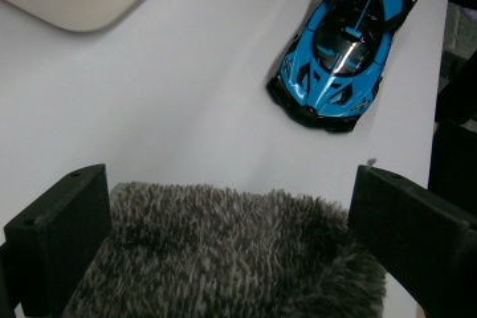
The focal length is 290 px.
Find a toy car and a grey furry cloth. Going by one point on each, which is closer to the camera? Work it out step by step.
Toy car: pixel (323, 84), depth ≈ 19.2 cm
Grey furry cloth: pixel (212, 252), depth ≈ 10.6 cm
Depths: 10.6 < 19.2
Closer to the camera: grey furry cloth
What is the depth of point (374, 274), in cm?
8.1
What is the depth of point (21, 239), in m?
0.059
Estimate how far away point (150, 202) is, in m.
0.123
